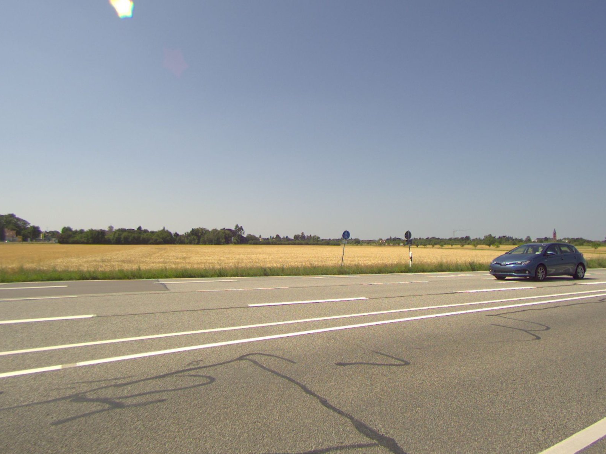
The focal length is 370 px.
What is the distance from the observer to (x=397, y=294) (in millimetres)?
9366

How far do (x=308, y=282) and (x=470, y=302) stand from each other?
5569 millimetres

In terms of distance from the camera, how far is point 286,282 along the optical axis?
13.1 m

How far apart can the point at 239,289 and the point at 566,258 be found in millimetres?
12971

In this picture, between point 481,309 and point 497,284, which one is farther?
point 497,284

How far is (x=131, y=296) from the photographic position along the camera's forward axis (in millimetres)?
8953

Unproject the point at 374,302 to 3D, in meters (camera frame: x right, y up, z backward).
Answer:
(1.53, -1.57, -8.08)

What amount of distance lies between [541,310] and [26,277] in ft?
55.6

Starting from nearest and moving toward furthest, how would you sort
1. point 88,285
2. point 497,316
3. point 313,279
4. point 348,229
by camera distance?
point 497,316 → point 88,285 → point 313,279 → point 348,229

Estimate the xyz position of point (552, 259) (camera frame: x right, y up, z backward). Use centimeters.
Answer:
(934, -117, -1428)

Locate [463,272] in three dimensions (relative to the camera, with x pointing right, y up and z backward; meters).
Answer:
(7.66, -2.10, -18.11)

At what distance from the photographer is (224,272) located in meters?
16.9

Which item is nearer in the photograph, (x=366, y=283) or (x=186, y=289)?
(x=186, y=289)

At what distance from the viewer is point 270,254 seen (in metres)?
50.4

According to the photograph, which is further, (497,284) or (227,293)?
(497,284)

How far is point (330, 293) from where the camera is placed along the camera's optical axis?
9.63 meters

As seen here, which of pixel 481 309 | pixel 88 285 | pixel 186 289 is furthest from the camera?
pixel 88 285

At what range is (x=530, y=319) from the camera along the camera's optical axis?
6.84 metres

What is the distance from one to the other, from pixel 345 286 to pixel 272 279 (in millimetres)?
3637

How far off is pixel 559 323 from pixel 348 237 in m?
19.1

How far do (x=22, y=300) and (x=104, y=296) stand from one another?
167 cm

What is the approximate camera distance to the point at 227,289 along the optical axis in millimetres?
10521

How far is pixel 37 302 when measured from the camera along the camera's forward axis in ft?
25.8
